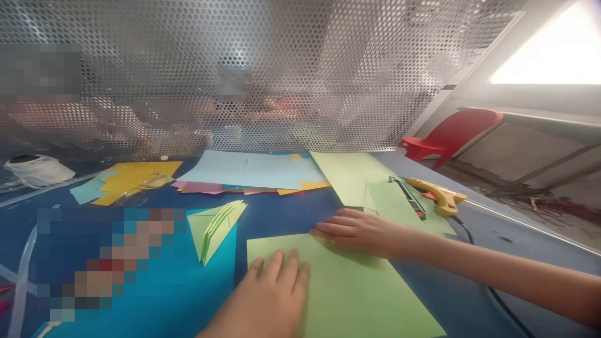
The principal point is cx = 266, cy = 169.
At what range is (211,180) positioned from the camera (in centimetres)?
38.9

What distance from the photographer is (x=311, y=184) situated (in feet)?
1.19

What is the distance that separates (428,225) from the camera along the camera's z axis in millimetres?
270

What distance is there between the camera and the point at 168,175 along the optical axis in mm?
417

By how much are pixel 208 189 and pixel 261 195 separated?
0.13 metres

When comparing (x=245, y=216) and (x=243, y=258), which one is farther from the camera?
(x=245, y=216)

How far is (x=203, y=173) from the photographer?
0.42 m

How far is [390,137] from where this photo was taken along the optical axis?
54.9cm

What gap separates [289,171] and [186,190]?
27.8cm

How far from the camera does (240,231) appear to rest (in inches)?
10.61

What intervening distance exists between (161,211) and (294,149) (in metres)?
0.46

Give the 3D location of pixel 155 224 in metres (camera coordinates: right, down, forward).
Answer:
(-0.218, 0.144, 0.289)

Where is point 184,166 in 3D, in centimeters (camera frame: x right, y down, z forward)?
(-25.9, -0.8, 46.4)

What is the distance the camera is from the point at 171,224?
295 mm

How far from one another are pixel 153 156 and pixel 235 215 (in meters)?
0.44

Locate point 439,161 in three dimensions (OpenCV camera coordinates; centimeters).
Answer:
(196.3, -11.2, 167.1)

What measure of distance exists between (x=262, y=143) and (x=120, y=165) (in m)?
0.47

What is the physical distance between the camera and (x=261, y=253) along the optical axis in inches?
9.23

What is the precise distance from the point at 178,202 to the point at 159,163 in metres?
0.26
